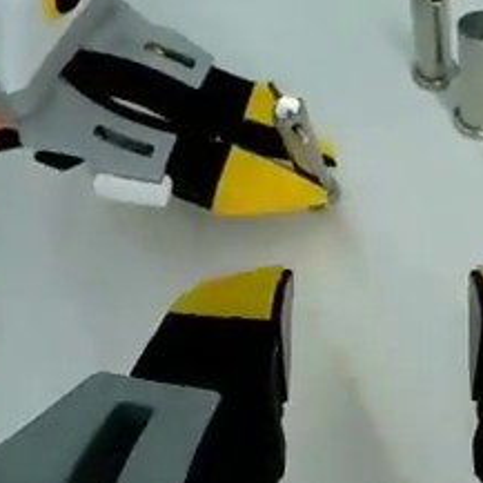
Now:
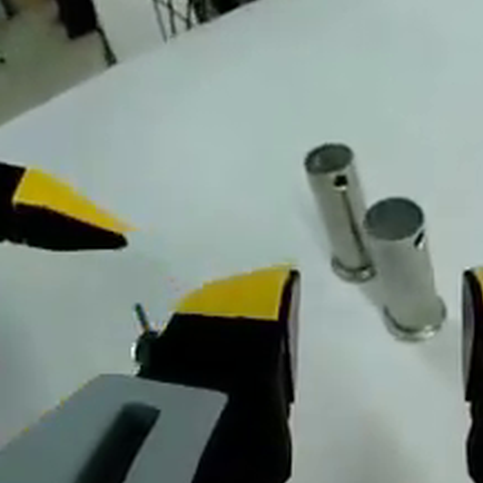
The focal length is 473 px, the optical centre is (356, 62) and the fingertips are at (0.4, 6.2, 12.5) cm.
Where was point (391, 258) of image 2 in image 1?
[474, 57]
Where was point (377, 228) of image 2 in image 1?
[467, 30]
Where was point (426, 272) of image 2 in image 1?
out of view
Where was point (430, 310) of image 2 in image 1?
out of view
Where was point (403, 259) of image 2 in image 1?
out of view
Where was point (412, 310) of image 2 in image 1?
[480, 113]
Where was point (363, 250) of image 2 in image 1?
[442, 63]
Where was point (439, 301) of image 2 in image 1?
out of view
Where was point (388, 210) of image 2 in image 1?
[476, 19]
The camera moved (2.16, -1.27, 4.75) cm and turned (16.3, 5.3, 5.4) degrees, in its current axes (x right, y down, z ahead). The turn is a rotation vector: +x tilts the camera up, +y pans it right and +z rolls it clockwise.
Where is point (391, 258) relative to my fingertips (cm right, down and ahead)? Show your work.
In image 1: (474, 57)
Lens distortion: too large to triangulate
Estimated depth ≈ 13.9 cm
Right of the camera ≈ 1.1 cm
Down from the camera ≈ 6.1 cm
From the fingertips = (right, down, depth) − fingertips = (1.1, 6.1, 13.9) − (0.4, 6.2, 12.5) = (0.7, -0.1, 1.4) cm
Would closing now pinch that exact spot? maybe
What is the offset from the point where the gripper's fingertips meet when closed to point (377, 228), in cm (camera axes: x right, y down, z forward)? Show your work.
In image 1: (467, 30)
Lens distortion: too large to triangulate
Estimated depth ≈ 14.0 cm
Right of the camera ≈ 0.6 cm
Down from the camera ≈ 5.1 cm
From the fingertips = (right, down, depth) − fingertips = (0.6, 5.1, 14.0) − (0.4, 6.2, 12.5) = (0.2, -1.1, 1.5) cm
Would closing now pinch that exact spot? maybe
